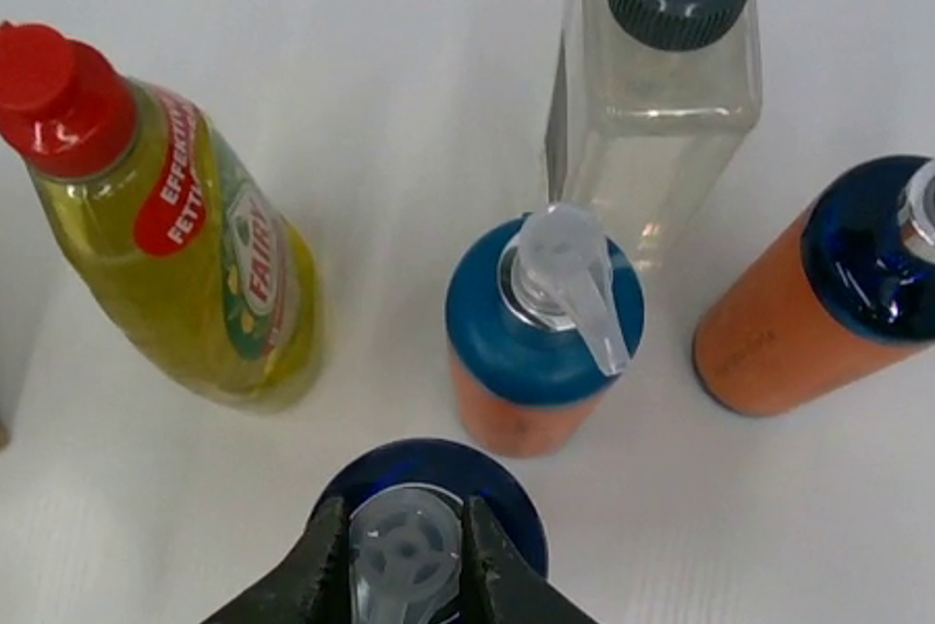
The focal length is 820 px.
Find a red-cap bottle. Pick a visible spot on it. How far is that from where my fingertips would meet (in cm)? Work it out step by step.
Where the fingertips would meet: pixel (407, 513), depth ≈ 14.9 cm
Red-cap bottle: pixel (65, 109), depth ≈ 17.6 cm
Ahead = object depth - fingertip depth = 17.6 - 14.9 = 2.7 cm
Right of the fingertips ≈ -7.5 cm
Down from the fingertips ≈ -8.4 cm
Total distance = √(ahead² + right² + down²) = √(2.7² + (-7.5)² + (-8.4)²) = 11.6 cm
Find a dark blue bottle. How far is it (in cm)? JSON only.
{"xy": [911, 244], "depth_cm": 20.9}
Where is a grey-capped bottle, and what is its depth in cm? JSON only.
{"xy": [657, 88], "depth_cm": 20.7}
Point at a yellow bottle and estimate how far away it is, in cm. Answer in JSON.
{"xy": [158, 213], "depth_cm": 20.9}
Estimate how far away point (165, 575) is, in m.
0.35
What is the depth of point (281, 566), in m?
0.11
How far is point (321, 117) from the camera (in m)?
0.39
